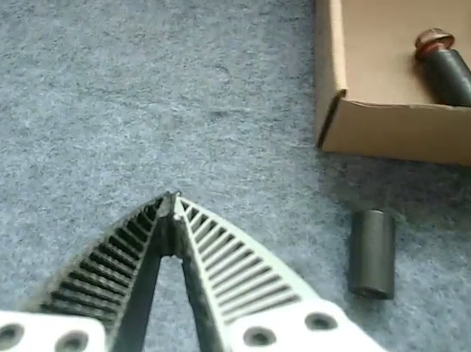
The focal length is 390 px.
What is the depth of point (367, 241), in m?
0.171
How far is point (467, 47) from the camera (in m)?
0.231
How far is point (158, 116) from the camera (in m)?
0.232
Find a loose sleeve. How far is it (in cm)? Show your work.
Position in the image: (372, 251)
Opposite edges: (370, 298), (373, 209)
Span in pixels = sqrt((373 - 370)^2 + (298 - 209)^2) = 89 px
True span ≈ 3.7 cm
Depth = focal length * true span / span in pixels = 390 * 3.7 / 89 = 16.2 cm
